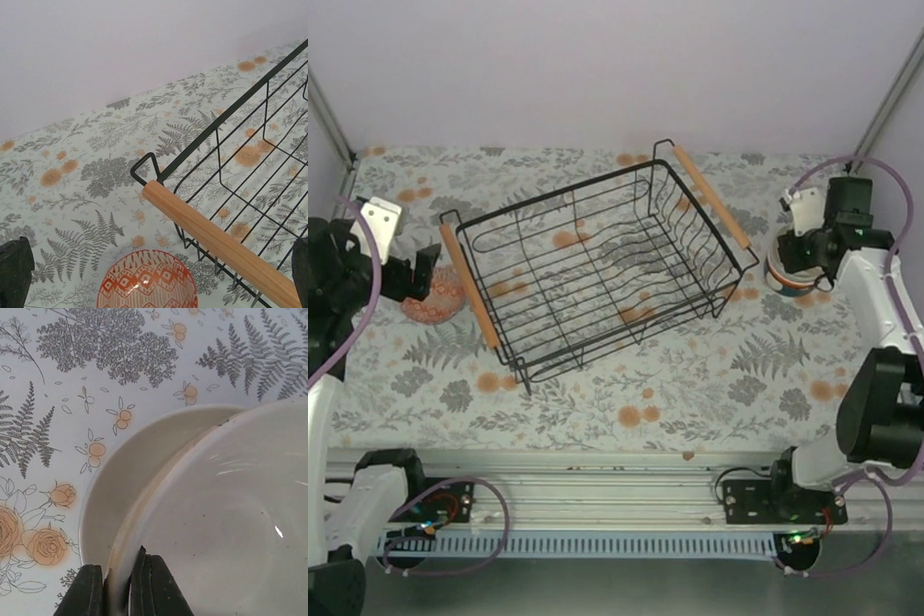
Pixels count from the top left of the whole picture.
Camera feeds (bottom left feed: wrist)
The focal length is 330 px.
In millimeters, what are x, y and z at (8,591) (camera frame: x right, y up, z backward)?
(-104, -93, -220)

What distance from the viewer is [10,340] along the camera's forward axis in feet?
0.843

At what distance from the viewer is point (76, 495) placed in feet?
0.805

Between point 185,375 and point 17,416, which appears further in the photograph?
point 185,375

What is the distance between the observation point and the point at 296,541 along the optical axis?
0.162 meters

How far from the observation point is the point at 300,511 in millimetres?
157

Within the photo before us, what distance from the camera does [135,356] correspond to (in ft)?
0.922

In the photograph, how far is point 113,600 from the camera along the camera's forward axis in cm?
8.2

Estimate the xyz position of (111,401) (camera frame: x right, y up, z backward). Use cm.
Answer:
(-3.6, 4.9, -26.8)

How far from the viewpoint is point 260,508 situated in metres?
0.158

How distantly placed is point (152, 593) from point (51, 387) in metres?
0.224

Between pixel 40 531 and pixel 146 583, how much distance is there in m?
0.183

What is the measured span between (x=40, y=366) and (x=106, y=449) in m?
0.087

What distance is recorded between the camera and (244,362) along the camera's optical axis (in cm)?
30.5

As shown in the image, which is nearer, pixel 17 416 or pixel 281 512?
pixel 281 512

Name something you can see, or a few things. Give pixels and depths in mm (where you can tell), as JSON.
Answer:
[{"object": "white bowl", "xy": [124, 475]}, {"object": "beige bowl", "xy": [276, 523], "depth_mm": 162}]

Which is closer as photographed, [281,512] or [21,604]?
[281,512]

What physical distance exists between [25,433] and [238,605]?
18.6 centimetres
